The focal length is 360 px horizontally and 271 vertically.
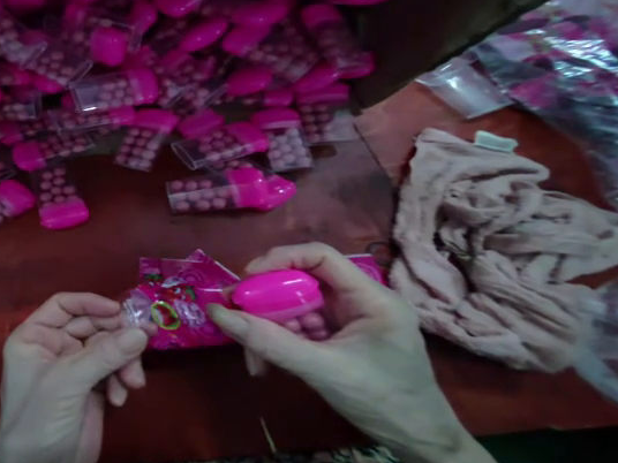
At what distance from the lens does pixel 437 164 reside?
0.37 meters

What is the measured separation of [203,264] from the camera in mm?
288

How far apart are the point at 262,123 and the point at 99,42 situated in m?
0.16

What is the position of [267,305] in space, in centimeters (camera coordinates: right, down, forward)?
(-1.9, 4.8, 20.9)

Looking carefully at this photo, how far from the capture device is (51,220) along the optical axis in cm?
24.1

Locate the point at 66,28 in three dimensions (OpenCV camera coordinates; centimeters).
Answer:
(-15.1, -19.7, 20.4)

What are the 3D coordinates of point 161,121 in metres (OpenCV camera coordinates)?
(-0.097, -0.112, 0.274)

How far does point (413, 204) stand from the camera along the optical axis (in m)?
0.35

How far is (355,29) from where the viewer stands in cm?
30.1

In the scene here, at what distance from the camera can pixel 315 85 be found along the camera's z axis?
1.054 ft

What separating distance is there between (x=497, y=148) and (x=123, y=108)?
0.919 feet

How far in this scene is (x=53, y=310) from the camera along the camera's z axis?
7.81 inches

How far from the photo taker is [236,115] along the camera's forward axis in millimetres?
310

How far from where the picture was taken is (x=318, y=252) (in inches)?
8.41

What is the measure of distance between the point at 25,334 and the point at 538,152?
1.382 ft
